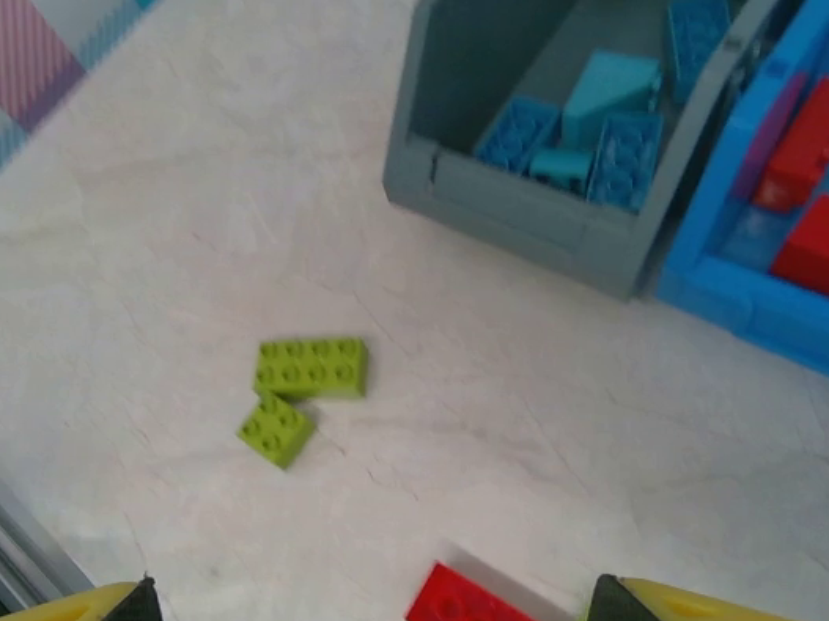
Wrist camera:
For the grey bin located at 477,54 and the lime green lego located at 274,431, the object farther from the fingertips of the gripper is the grey bin.
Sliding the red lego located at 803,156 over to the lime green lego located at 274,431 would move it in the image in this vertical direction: down.
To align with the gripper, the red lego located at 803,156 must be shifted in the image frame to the left.
